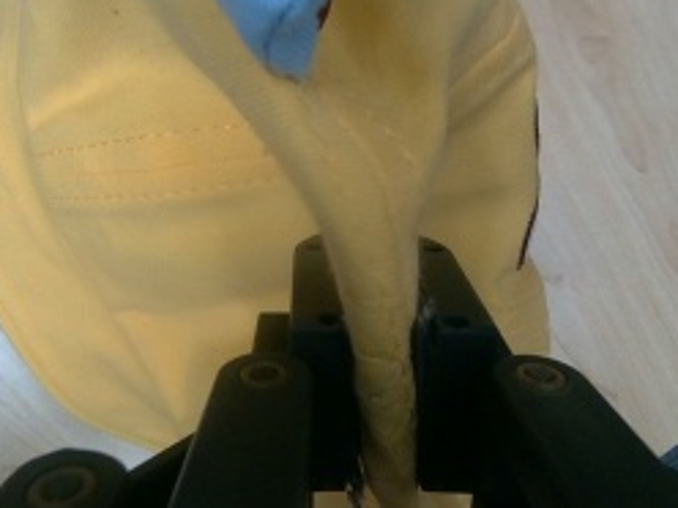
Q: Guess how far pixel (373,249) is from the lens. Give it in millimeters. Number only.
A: 82
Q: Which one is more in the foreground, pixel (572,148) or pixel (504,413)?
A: pixel (504,413)
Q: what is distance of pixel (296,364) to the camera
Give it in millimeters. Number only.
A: 74
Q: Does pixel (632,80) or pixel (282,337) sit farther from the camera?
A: pixel (632,80)
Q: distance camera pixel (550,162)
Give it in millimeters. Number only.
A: 255
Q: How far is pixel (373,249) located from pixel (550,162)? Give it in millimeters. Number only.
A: 196
